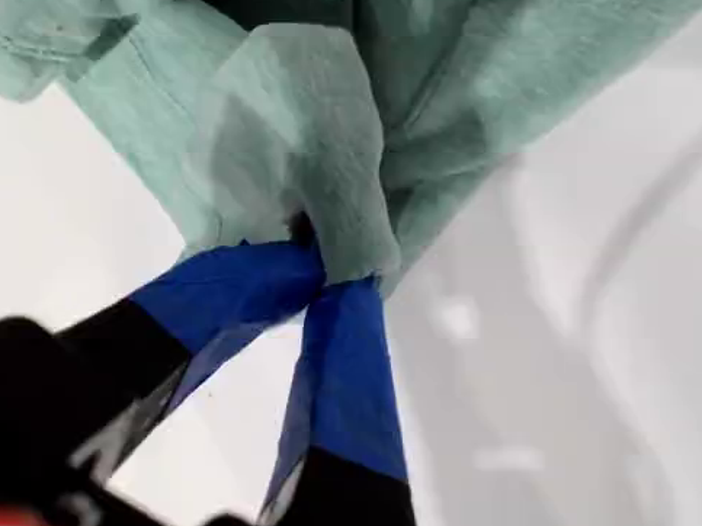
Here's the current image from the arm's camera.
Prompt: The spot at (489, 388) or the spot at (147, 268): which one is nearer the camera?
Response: spot at (489, 388)

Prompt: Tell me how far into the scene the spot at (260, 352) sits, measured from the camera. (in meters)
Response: 0.272

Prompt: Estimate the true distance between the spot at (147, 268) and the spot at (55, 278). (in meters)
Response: 0.051

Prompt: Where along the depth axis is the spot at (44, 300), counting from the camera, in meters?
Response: 0.312

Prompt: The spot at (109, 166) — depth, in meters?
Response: 0.276

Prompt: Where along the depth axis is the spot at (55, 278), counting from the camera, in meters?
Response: 0.305

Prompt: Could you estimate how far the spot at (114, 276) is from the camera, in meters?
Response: 0.293

